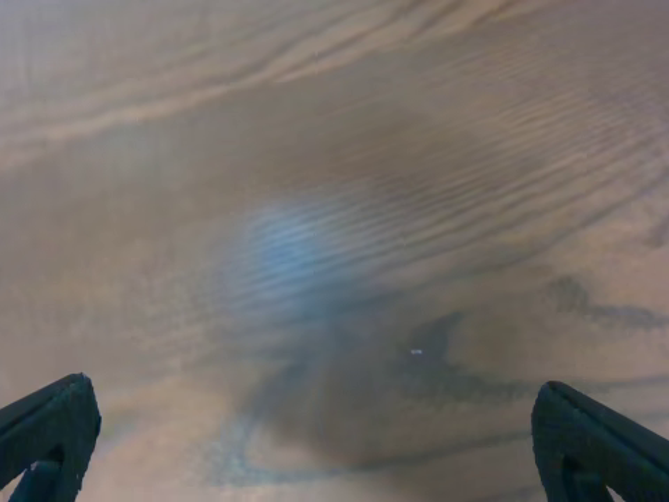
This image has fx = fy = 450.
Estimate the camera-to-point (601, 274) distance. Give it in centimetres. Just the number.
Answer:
21.6
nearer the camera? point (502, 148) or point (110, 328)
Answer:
point (110, 328)
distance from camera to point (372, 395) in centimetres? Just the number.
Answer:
19.7
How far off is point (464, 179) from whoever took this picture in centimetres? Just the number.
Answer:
24.6
